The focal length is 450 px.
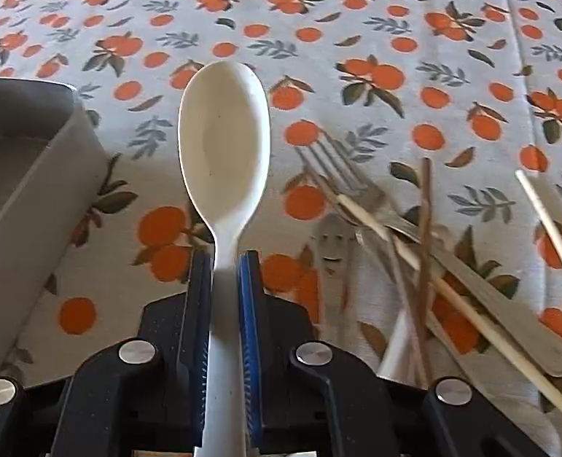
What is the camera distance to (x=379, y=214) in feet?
0.741

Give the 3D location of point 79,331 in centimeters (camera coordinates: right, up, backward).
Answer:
(-9.4, -5.2, -19.6)

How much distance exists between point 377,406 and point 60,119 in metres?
0.250

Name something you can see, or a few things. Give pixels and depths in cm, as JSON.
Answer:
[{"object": "metal fork", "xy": [344, 174], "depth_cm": 24.3}, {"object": "white spoon", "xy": [225, 130], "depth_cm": 15.5}, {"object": "metal handle", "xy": [497, 305], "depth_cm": 19.1}]

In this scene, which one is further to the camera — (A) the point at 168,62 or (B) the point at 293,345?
(A) the point at 168,62

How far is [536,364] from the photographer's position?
17.5 cm

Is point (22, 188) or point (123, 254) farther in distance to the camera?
point (123, 254)

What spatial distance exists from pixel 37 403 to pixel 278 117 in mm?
231

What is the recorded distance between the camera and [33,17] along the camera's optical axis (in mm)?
385

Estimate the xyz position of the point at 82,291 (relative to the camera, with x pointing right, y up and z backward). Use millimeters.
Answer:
(-98, -34, -208)

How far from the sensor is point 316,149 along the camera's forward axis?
0.255 m

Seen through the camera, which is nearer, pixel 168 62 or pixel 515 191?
pixel 515 191

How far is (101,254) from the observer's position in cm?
22.0

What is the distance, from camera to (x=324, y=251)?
21.7 centimetres

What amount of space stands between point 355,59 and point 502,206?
0.492 ft

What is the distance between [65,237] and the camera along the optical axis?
0.220 meters

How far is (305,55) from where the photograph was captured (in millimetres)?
307

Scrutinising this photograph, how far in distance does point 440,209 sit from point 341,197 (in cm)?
5.4
